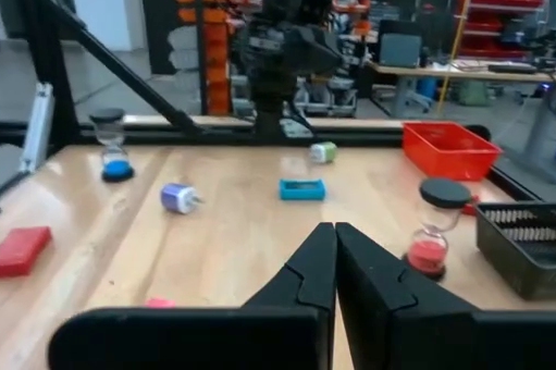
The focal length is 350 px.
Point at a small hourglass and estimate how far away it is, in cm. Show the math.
Position in the image: (107, 118)
Endpoints: (106, 109), (117, 180)
Size in pixels = √((117 − 106)² + (180 − 109)²) = 72 px
True size ≈ 10.1 cm
Depth = focal length × true size / size in pixels = 350 × 10.1 / 72 = 49.1 cm
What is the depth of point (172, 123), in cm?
62.4
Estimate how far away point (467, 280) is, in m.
0.360
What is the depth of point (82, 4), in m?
3.892
